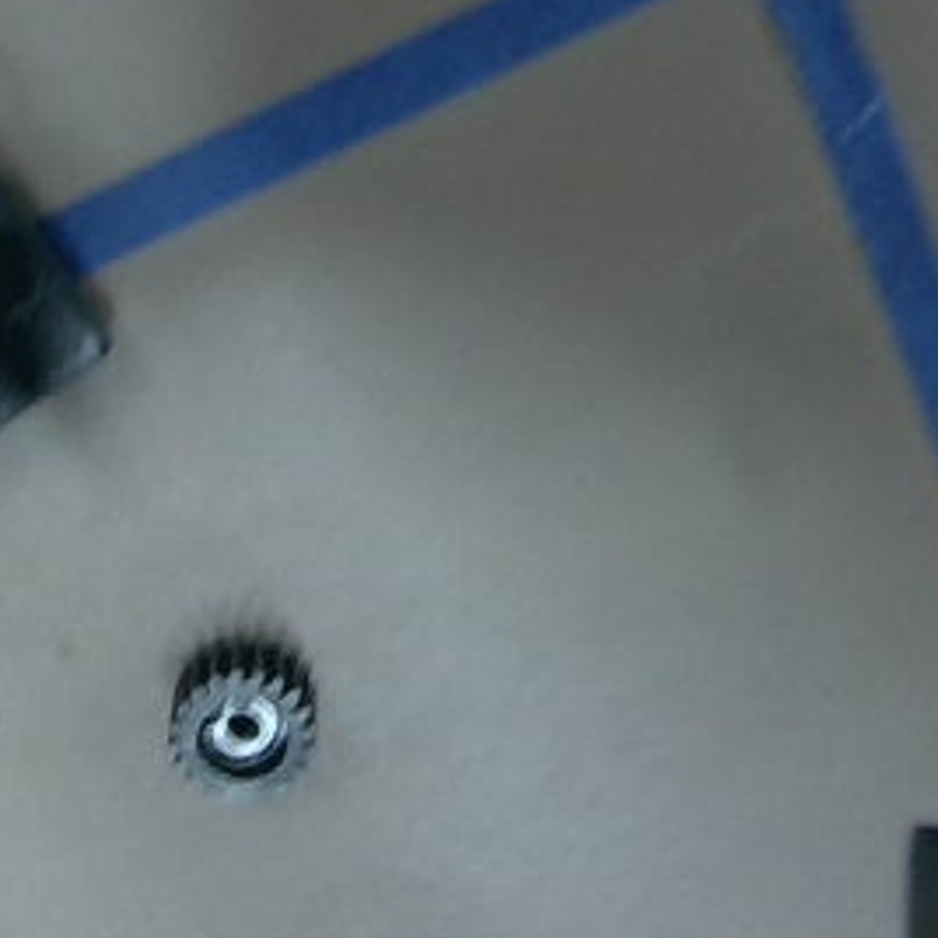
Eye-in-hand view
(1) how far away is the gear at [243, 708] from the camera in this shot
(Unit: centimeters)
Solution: 24.8 centimeters
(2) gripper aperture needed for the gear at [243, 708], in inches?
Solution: 0.8 inches
